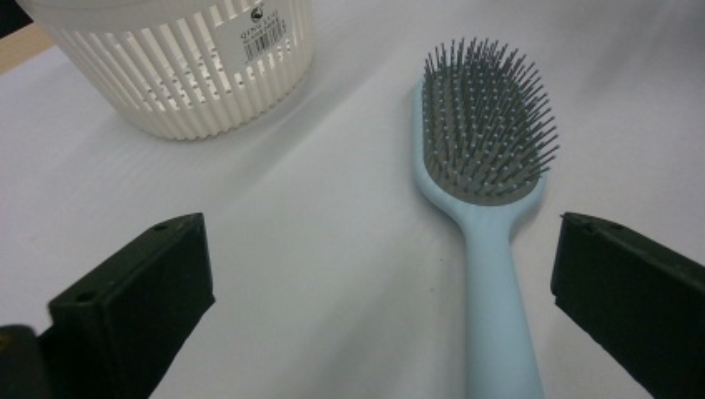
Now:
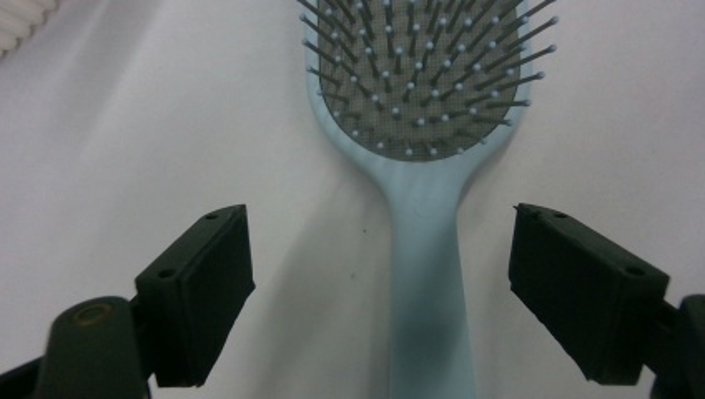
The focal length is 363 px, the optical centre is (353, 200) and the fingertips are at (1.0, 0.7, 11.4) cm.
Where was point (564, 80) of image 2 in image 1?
[566, 175]
